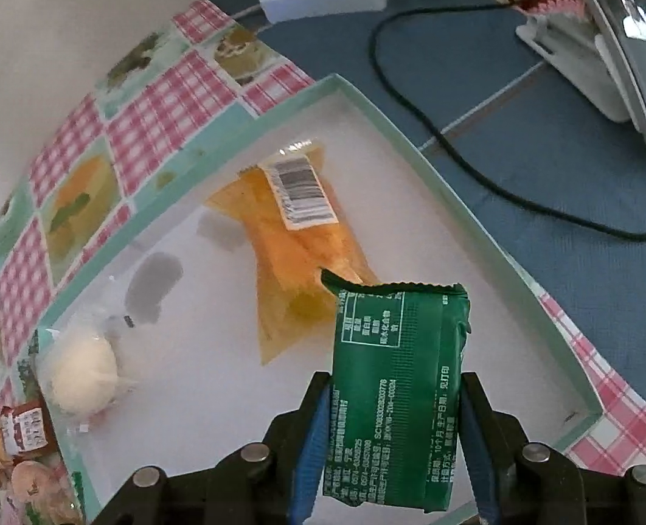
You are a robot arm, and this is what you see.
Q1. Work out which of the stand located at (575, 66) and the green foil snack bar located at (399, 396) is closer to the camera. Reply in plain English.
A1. The green foil snack bar, by the look of it.

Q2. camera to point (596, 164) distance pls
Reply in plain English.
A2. That's 6.6 inches.

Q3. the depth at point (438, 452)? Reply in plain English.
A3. The camera is 3.7 inches from point (438, 452).

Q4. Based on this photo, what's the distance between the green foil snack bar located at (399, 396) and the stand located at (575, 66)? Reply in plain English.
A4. I get 9.6 inches.

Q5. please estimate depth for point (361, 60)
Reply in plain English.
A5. Point (361, 60) sits about 9.6 inches away.

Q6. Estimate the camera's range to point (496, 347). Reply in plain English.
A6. Roughly 6.0 inches from the viewpoint.

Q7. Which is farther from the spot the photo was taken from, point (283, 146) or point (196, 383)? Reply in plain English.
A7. Point (283, 146), by depth.

